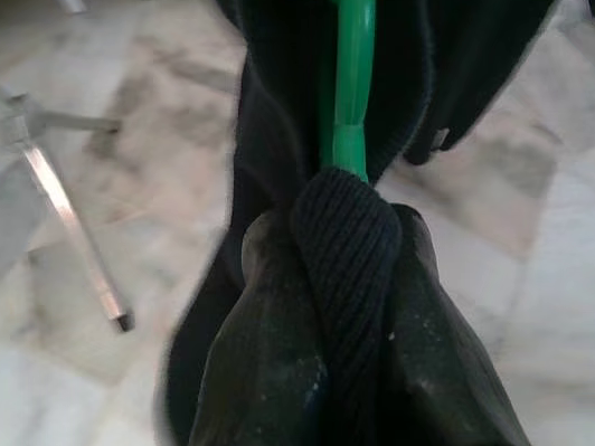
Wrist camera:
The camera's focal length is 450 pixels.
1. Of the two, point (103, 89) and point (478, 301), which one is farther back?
point (103, 89)
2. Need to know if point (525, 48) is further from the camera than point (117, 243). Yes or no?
no
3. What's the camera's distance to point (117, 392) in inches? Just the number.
27.4
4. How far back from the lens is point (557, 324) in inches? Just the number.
29.5
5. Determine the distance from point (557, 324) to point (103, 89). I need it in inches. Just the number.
39.3
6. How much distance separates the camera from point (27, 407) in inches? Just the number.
27.7
